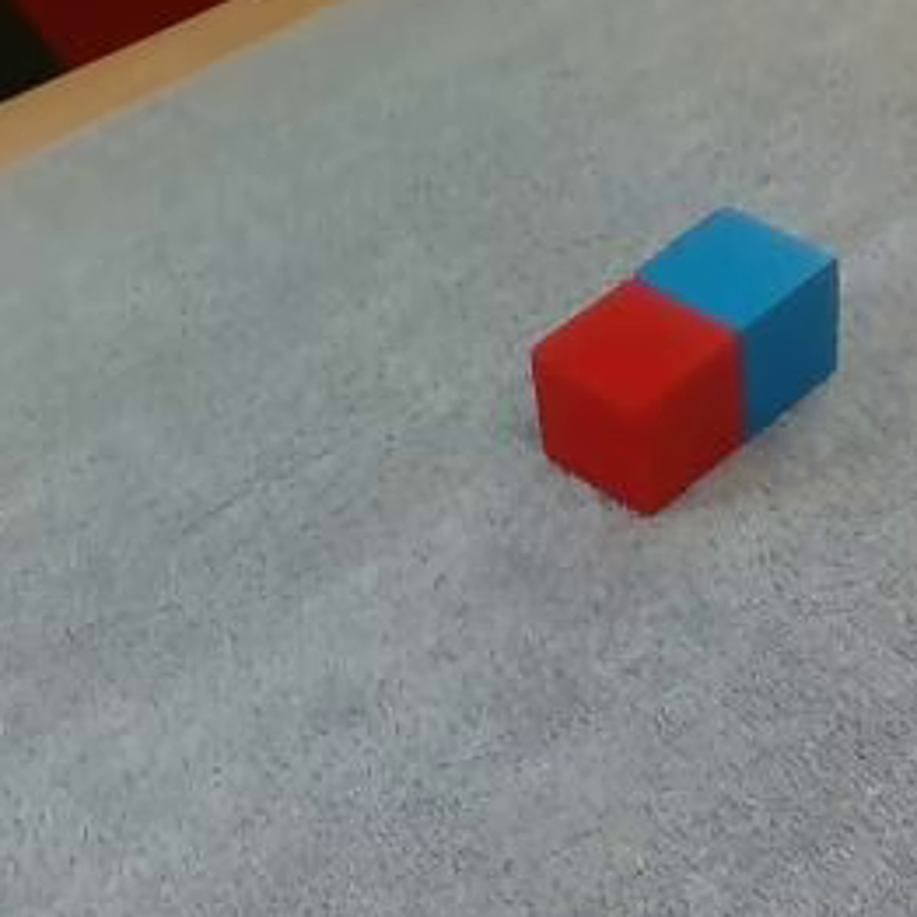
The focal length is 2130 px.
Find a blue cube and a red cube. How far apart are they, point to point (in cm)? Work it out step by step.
Blue cube: pixel (740, 271), depth ≈ 57.1 cm
Red cube: pixel (638, 383), depth ≈ 54.4 cm
Difference across the image ≈ 4.3 cm
Depth difference = 57.1 - 54.4 = 2.7 cm
Total distance = sqrt(difference across the image^2 + depth difference^2) = sqrt(4.3^2 + 2.7^2) = 5.1 cm
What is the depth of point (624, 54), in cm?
73.3
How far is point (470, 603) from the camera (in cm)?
55.0
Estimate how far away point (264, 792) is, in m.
0.512
